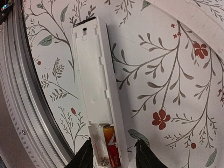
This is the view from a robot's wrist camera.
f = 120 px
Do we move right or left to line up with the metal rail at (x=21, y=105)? left
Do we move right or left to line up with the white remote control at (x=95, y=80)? left
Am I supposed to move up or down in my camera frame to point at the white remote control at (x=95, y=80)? up
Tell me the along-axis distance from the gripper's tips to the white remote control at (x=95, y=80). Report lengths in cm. 2.3
